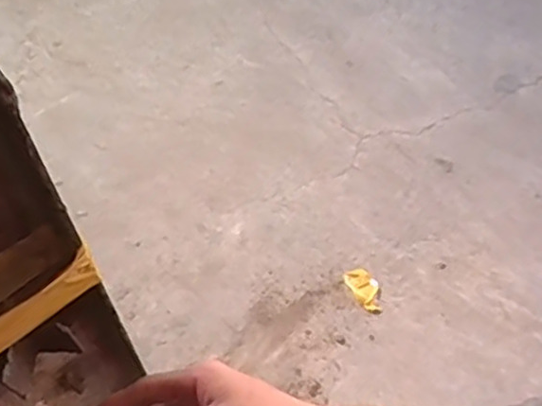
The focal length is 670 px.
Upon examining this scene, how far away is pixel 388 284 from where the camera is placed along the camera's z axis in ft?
5.274

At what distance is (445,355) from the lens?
1.520 metres

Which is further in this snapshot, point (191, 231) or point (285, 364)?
point (191, 231)

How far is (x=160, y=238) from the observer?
164.5 centimetres

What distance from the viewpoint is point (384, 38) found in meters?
1.971

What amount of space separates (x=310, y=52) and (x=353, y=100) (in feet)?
0.696

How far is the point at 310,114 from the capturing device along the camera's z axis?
6.106ft

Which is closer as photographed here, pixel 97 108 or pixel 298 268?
pixel 298 268

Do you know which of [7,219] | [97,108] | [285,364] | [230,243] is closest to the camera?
[7,219]

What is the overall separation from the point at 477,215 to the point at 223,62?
844 mm

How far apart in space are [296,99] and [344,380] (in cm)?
80.0

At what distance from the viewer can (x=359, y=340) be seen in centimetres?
153.9

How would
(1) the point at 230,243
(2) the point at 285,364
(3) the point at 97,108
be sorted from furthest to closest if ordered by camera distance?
(3) the point at 97,108 → (1) the point at 230,243 → (2) the point at 285,364

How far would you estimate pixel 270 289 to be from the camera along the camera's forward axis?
1.601 meters

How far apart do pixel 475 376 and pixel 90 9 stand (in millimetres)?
1495

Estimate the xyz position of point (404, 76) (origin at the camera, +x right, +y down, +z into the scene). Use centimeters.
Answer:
(38.5, -36.7, 192.7)

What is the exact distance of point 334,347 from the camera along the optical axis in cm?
152.7

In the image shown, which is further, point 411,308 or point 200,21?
point 200,21

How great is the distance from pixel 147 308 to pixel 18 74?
852mm

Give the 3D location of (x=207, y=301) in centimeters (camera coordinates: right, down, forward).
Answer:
(-15.1, 23.3, 157.3)

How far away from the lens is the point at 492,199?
174.6 cm

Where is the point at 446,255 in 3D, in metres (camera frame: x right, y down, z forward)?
(0.435, 0.129, 1.652)

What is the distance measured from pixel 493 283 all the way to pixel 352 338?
14.67 inches
